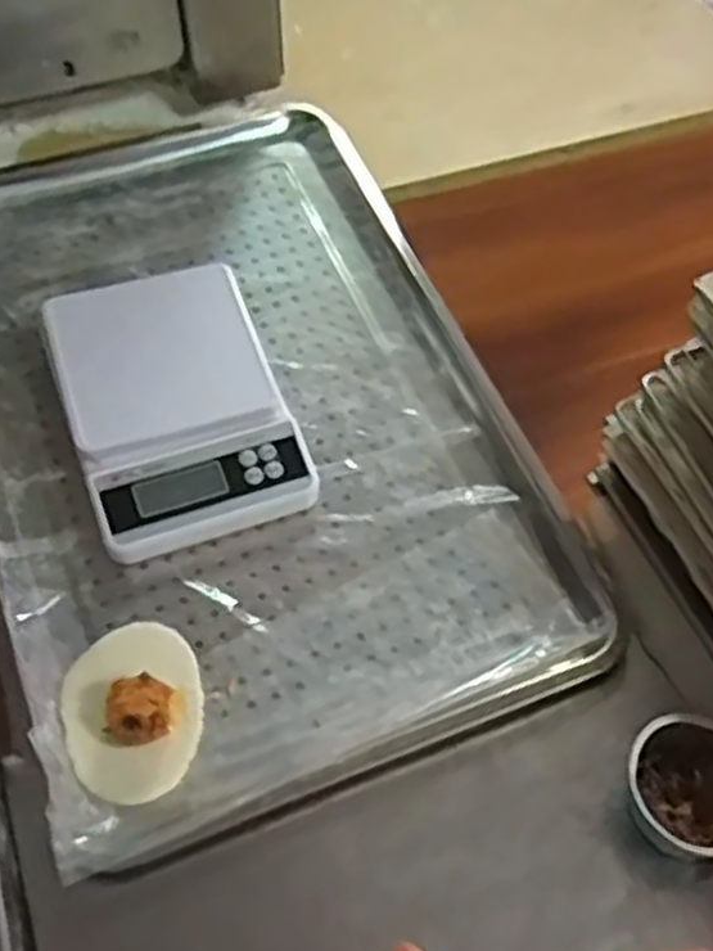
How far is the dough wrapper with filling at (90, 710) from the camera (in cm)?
59.4
